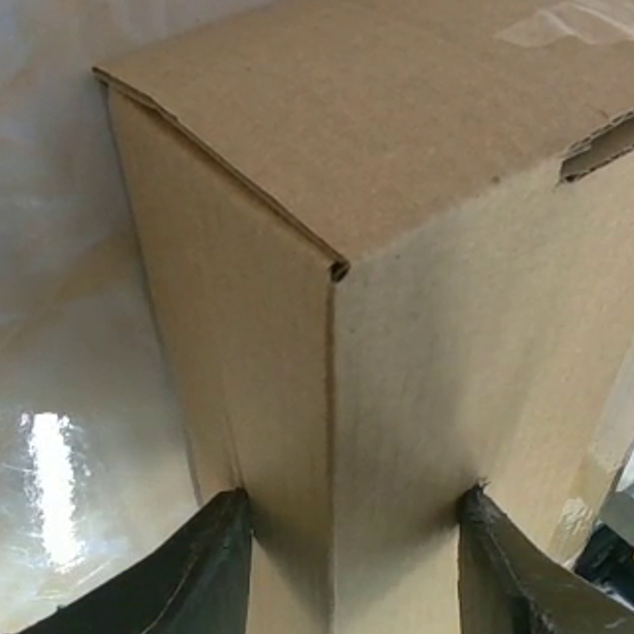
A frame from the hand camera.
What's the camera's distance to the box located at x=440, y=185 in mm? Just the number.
81
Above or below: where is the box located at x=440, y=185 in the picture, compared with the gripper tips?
above
